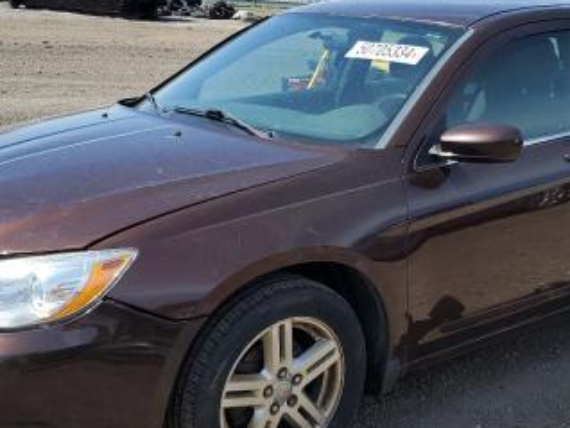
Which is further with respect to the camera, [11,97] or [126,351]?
[11,97]

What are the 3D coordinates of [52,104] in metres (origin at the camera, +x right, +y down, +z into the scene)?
(-2.65, -1.25, 11.32)

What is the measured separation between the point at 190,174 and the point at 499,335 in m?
1.57

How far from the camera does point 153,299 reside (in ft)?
9.59

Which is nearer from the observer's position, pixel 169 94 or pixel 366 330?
pixel 366 330

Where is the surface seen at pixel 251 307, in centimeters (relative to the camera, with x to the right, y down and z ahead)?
(-11, 30, 313)

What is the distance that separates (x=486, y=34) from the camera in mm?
4049

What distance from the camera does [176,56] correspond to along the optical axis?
18536mm

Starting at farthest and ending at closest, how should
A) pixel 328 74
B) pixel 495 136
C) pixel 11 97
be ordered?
pixel 11 97 → pixel 328 74 → pixel 495 136

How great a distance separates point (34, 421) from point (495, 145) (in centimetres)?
183

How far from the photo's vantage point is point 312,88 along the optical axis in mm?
4107

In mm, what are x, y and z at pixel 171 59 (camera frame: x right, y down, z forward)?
(-2035, -2759, 17717)

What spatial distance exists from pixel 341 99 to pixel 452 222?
69cm

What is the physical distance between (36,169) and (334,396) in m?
1.32

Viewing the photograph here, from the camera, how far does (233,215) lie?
3.16 metres

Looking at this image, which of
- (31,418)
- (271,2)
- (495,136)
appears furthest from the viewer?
(271,2)

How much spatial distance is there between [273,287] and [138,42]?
18841 millimetres

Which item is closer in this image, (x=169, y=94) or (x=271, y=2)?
(x=169, y=94)

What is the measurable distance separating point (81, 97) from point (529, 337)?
8.30 meters

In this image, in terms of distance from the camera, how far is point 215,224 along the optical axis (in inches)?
122

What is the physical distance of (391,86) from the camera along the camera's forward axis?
3.90 meters

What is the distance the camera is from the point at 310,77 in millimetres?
4187

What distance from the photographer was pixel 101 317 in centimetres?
286
